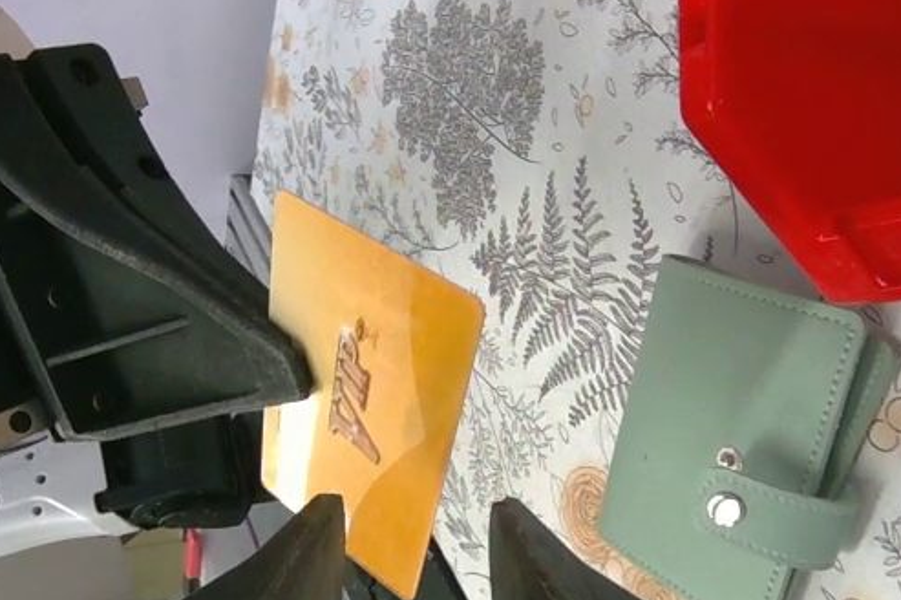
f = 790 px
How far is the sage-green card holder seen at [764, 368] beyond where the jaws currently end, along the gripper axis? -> 70 millimetres.
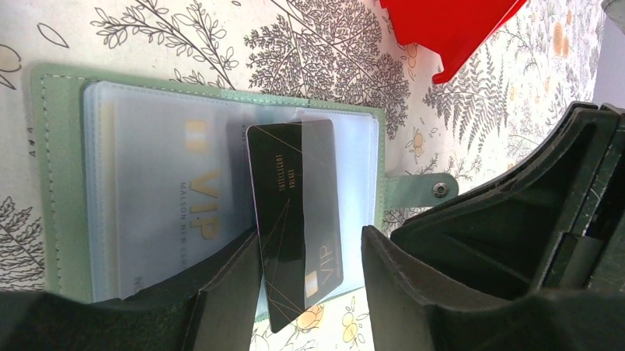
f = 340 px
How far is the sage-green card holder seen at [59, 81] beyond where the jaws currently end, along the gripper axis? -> 9 millimetres.
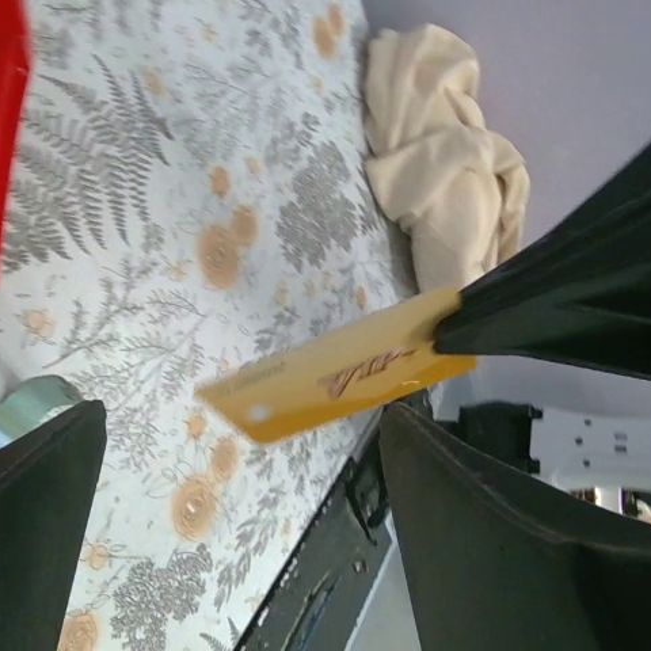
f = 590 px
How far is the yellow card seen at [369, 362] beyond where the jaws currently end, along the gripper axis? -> 28 millimetres.
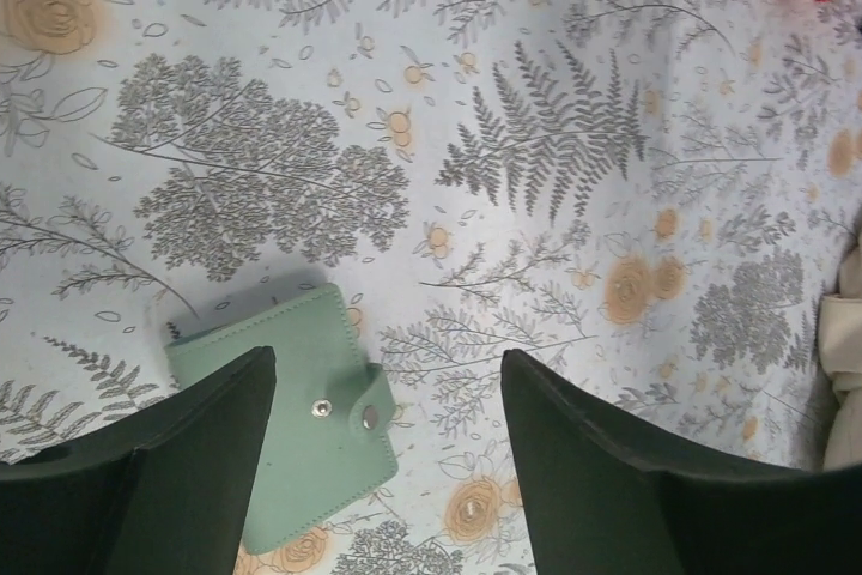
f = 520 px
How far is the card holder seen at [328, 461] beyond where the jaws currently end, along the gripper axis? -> 11 millimetres.
